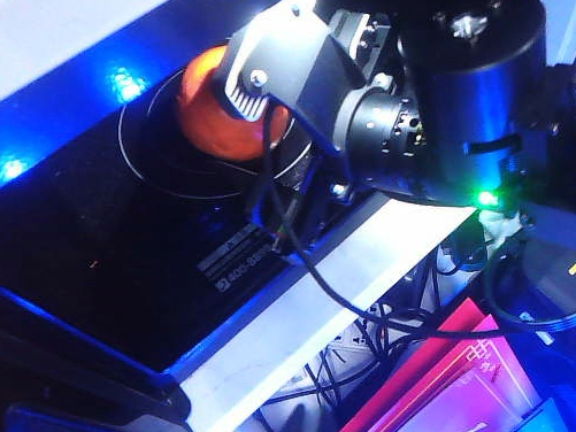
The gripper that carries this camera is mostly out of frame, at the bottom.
From the fingertips, the distance to the small shiny orange located at (229, 138) comes to 26.4 centimeters.
